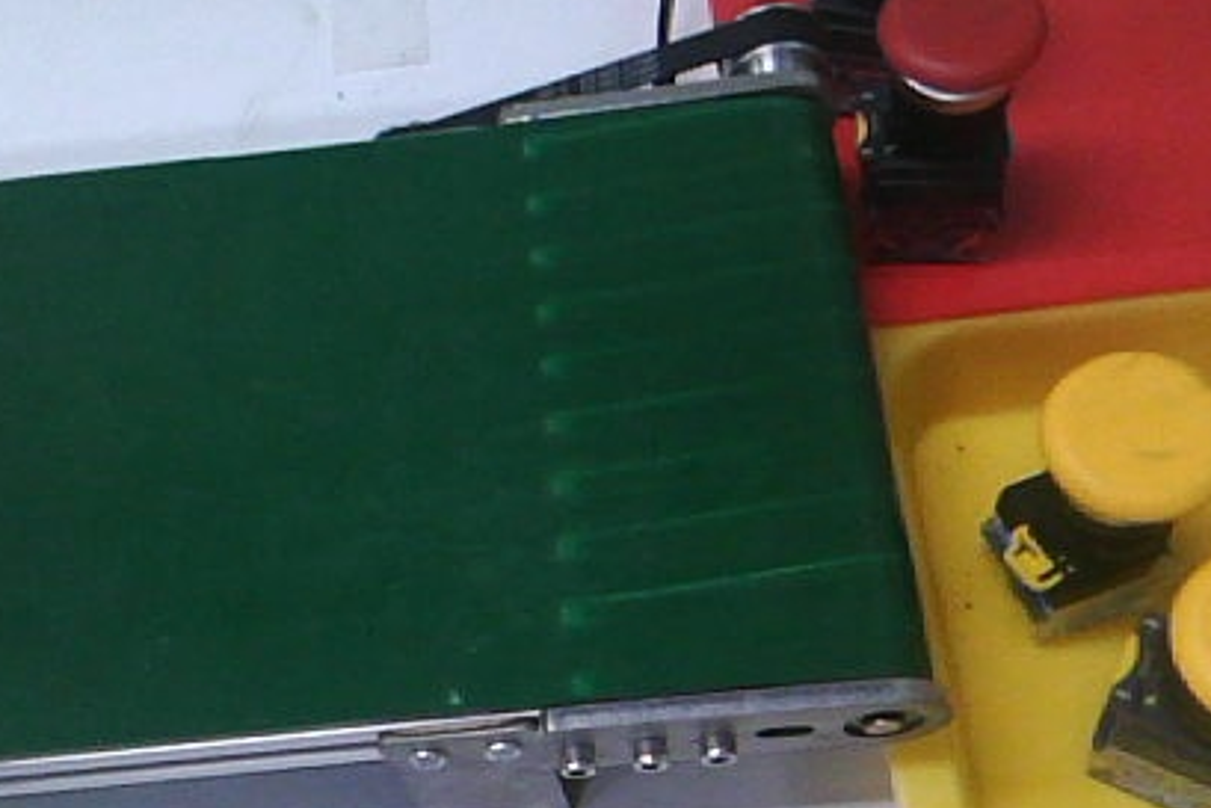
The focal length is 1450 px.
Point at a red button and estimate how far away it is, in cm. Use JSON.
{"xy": [966, 25], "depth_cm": 33.4}
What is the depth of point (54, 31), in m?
0.472
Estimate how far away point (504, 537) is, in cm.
30.6
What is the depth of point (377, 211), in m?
0.343
